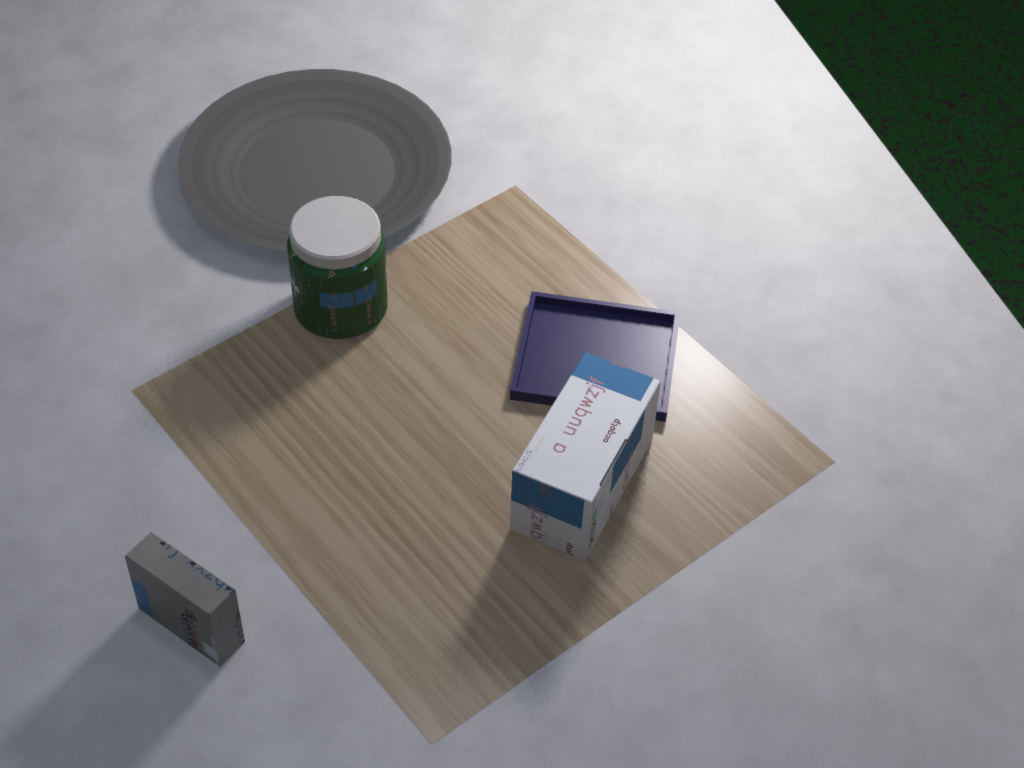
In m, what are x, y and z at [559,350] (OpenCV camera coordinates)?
(0.041, -0.029, 1.408)

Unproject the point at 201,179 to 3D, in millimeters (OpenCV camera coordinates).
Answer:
(-287, -189, 1515)

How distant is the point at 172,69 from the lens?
164.1 cm

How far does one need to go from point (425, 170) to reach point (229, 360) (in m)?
0.278

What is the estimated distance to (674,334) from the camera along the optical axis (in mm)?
1411

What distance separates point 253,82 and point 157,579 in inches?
24.02

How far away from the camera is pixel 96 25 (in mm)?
1683

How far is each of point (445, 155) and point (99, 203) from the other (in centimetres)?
32.3

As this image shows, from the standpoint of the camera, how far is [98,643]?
1.212 meters

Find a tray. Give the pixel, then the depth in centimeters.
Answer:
[595,333], 142.2 centimeters

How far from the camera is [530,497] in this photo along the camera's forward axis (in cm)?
124.4

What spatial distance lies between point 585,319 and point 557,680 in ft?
1.176

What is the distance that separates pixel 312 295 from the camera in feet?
4.495

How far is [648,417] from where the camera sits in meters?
1.299

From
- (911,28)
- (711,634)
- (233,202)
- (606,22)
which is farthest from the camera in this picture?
(911,28)

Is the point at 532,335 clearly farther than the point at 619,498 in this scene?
Yes

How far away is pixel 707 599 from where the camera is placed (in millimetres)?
1252

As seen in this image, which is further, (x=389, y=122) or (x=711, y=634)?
(x=389, y=122)

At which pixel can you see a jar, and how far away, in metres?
(337, 267), 1.343 metres
